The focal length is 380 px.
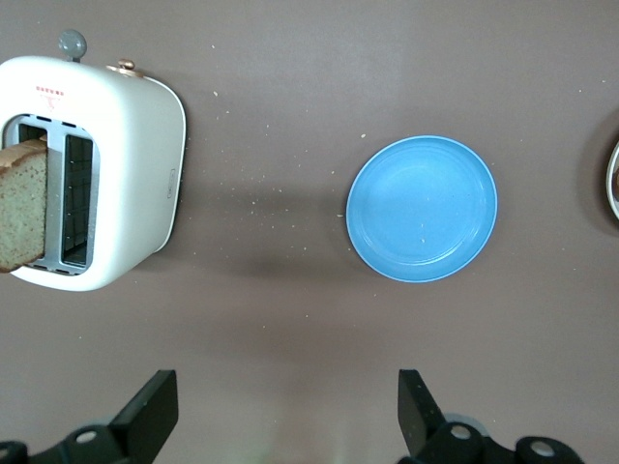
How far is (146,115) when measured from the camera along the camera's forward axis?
374mm

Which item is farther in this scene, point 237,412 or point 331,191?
point 237,412

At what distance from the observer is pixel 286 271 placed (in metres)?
0.545

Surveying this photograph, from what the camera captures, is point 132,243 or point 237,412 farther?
point 237,412

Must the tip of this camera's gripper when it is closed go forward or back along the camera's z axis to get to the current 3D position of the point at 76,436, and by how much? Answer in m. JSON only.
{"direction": "back", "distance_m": 0.062}

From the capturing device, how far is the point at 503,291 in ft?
1.805

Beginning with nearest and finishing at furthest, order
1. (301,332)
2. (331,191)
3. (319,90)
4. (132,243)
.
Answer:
1. (132,243)
2. (319,90)
3. (331,191)
4. (301,332)

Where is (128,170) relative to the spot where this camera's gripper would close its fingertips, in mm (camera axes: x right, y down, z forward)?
(-165, -125, 191)

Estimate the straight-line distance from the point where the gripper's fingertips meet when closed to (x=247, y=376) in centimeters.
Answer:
47.3

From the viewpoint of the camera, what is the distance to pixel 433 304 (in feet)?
1.827

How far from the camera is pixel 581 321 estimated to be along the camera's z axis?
562 mm

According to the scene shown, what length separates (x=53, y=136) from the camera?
0.339 metres

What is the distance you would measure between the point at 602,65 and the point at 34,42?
2.308 ft

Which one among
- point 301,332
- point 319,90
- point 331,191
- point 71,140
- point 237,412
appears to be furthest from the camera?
point 237,412

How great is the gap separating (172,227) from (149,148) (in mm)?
166

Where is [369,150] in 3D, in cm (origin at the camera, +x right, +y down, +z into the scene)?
(7.5, -11.3, 49.4)

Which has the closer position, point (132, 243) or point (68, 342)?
point (132, 243)

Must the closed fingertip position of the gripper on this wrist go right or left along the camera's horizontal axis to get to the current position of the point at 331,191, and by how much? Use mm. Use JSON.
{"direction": "right", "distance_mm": 36}

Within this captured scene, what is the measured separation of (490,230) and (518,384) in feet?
0.916

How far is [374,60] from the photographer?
0.463m

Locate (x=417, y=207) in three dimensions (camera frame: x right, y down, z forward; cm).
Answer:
(14.2, -3.9, 51.0)

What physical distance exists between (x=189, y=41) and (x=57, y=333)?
18.89 inches

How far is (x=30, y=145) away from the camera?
331 millimetres

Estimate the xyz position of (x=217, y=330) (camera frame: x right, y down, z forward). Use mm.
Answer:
(-146, 144, 574)

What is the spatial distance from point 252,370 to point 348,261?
0.778 feet

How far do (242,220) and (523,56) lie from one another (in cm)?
41.7

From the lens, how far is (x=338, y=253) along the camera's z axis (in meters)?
0.536
